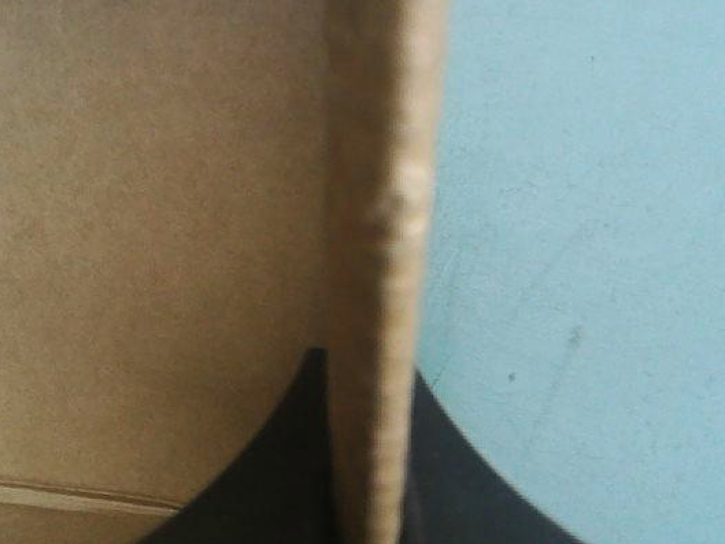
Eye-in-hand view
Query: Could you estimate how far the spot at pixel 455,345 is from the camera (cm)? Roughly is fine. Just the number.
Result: 34
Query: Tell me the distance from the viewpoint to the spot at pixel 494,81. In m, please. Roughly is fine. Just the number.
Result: 0.35
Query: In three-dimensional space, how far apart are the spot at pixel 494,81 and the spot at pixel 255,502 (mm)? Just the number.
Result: 316
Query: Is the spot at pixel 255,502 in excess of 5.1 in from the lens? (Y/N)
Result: N
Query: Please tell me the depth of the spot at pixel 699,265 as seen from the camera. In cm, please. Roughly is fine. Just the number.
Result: 35
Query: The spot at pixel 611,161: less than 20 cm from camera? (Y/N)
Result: N
